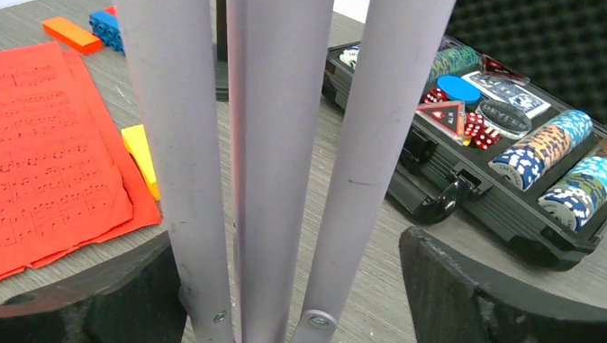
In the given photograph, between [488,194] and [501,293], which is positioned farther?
[488,194]

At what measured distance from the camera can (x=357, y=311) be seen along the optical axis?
0.965ft

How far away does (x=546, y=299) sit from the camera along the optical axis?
3.12 inches

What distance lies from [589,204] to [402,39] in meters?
0.344

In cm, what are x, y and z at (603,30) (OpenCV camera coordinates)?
(34.4, -16.2, 44.7)

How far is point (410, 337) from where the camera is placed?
28.5cm

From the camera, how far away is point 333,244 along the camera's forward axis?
9.4cm

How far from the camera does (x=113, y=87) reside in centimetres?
44.1

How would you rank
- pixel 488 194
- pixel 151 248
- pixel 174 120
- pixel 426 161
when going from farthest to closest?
pixel 426 161
pixel 488 194
pixel 151 248
pixel 174 120

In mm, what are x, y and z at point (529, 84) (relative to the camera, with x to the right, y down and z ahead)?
(281, -109, 485)

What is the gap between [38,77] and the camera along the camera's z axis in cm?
42.7

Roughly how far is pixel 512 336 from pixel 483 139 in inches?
13.93

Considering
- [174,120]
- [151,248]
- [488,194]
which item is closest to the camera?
[174,120]

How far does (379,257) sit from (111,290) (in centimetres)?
27.6

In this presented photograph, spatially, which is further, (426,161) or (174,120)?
(426,161)

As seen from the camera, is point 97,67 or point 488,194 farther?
point 97,67

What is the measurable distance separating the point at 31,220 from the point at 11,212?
0.75 inches

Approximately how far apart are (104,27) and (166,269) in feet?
1.521

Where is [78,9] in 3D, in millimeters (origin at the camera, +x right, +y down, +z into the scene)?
(-313, -225, 552)

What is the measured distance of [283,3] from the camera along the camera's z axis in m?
0.063

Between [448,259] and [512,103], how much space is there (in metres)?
0.399

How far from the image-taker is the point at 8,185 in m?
0.323

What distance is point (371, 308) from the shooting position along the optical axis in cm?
29.8
